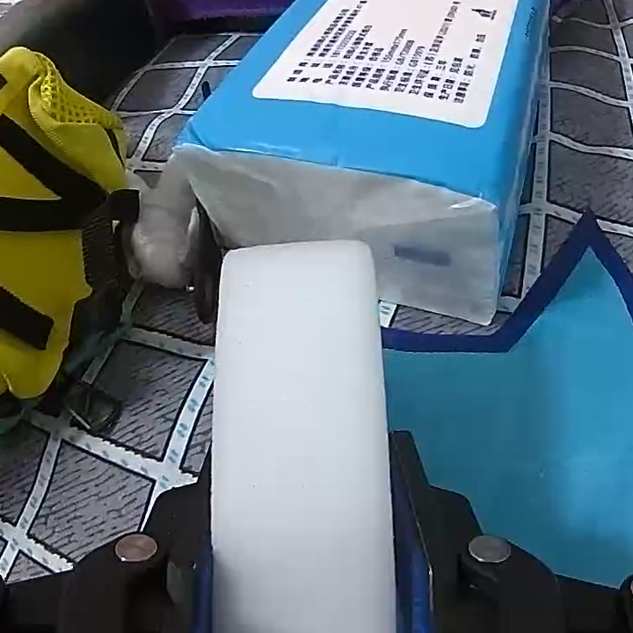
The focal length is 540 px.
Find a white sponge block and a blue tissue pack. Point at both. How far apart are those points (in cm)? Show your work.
White sponge block: pixel (303, 521), depth ≈ 8.6 cm
Blue tissue pack: pixel (377, 116), depth ≈ 12.6 cm
Offset in the image plane ≈ 8.5 cm
Depth offset = 12.6 - 8.6 = 4.0 cm
Straight-line distance = √(offset in the image plane² + depth offset²) = √(8.5² + 4.0²) = 9.4 cm
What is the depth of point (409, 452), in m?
0.105
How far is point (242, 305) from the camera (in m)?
0.103
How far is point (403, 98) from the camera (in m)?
0.129
